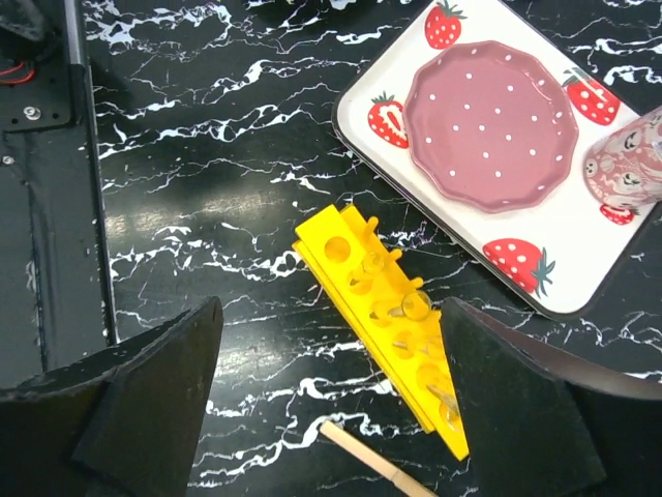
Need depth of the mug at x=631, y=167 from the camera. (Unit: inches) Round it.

15 inches

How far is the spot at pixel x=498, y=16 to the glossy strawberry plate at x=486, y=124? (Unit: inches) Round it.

6 inches

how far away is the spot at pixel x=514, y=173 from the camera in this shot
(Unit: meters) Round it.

0.44 meters

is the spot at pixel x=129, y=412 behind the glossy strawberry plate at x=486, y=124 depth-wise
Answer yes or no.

no

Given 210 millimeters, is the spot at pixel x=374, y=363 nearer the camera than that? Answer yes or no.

no

